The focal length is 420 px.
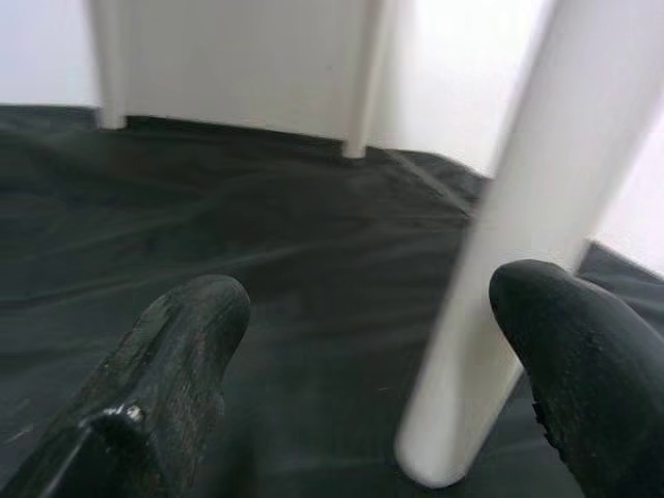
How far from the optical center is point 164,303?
0.250 feet

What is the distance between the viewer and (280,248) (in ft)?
0.881

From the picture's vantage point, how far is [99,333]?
17.1cm

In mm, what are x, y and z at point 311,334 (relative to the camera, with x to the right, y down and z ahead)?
(-9, 40, 187)

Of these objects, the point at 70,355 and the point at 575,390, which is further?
the point at 70,355

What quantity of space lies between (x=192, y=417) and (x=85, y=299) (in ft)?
0.491

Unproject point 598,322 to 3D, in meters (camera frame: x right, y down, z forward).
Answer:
(0.043, 0.013, 0.067)

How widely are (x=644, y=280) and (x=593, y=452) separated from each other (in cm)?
32.0

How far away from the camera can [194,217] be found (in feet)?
0.956

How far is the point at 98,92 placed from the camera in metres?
0.504

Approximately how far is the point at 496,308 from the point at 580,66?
0.058 metres

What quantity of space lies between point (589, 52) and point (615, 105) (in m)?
0.013

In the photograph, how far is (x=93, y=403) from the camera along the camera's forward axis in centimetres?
5.7

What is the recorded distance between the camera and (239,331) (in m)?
0.092

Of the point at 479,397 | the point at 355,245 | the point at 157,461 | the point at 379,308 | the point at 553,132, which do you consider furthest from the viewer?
the point at 355,245

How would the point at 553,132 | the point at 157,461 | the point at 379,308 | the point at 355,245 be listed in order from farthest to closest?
1. the point at 355,245
2. the point at 379,308
3. the point at 553,132
4. the point at 157,461

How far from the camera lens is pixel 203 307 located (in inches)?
3.11

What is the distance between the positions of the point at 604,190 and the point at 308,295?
14.8 cm

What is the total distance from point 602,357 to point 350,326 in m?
0.140

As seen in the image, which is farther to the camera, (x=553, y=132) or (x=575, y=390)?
(x=553, y=132)

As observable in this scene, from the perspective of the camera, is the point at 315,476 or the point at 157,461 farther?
the point at 315,476

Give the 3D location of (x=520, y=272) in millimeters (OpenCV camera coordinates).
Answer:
(41, 6, 93)

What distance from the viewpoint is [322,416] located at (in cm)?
14.6
